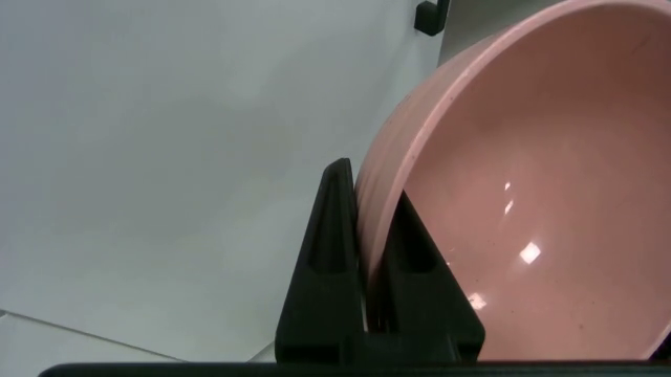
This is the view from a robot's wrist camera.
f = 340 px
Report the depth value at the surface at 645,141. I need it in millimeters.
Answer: 138 mm
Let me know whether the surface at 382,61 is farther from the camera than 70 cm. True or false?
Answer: False
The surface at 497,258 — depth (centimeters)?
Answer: 16.7 cm
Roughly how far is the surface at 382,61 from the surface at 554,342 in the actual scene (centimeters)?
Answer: 22.4 cm
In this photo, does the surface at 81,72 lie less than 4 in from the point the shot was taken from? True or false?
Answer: False
